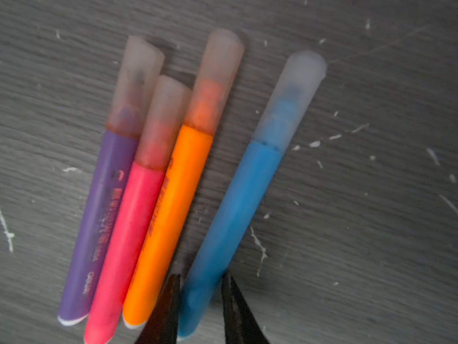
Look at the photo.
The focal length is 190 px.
How far would I have to move to get from the blue pen at pixel [303, 74] to the purple pen at pixel [142, 56] in a straight line, in m? Digits only.
Answer: 0.065
Estimate depth: the blue pen at pixel [303, 74]. Use m. Digits only.
Answer: 0.078
Give the true size of the purple pen at pixel [142, 56] along its longest axis. Use m. Digits only.
Answer: 0.132
